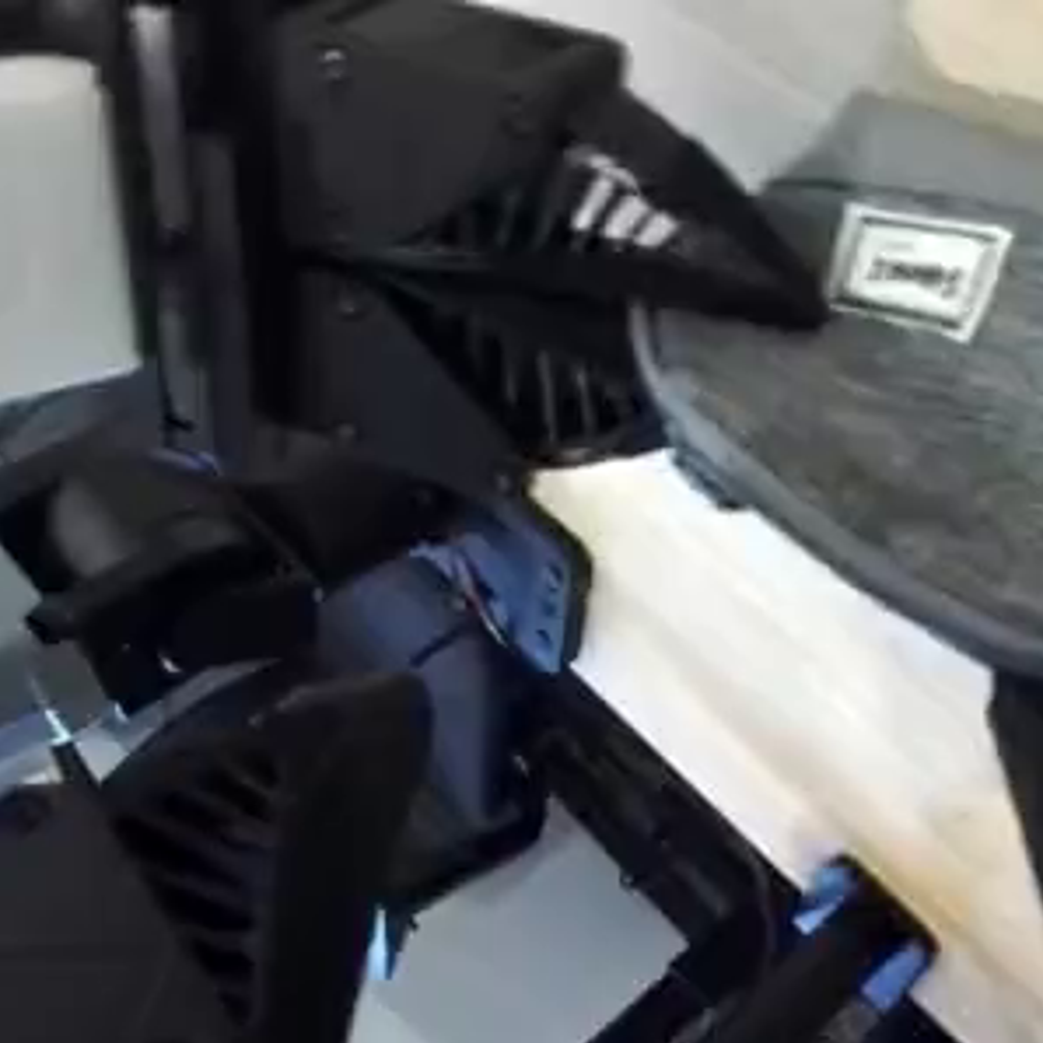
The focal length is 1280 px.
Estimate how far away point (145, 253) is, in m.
0.24
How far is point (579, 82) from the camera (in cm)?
22.5
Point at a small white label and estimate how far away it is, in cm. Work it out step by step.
Pixel: (911, 264)
Endpoints: (902, 325), (929, 220)
Size in pixels = √((929 − 902)² + (325 − 220)²) = 108 px
Real size ≈ 2.0 cm
Distance = focal length × real size / size in pixels = 1280 × 2.0 / 108 = 23.7 cm
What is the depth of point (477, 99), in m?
0.22
